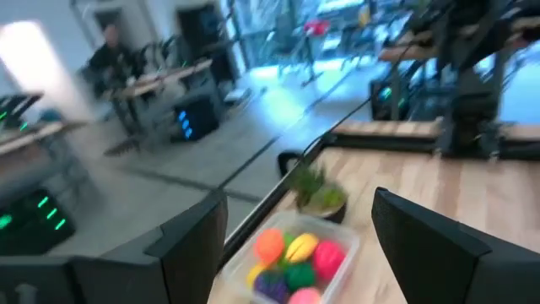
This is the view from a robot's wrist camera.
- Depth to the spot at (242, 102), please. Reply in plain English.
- From the lens, the spot at (242, 102) is about 4.90 m away.
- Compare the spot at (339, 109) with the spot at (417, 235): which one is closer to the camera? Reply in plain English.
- Of the spot at (417, 235) and the spot at (339, 109), the one nearer the lens is the spot at (417, 235).
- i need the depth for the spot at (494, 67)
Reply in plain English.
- The spot at (494, 67) lies at roughly 0.57 m from the camera.
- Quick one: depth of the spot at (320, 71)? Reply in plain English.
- The spot at (320, 71) sits 5.15 m from the camera.
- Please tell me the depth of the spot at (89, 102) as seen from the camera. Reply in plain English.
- The distance between the lens and the spot at (89, 102) is 3.94 m.
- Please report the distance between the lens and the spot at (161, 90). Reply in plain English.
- Seen from the camera, the spot at (161, 90) lies at a depth of 3.89 m.
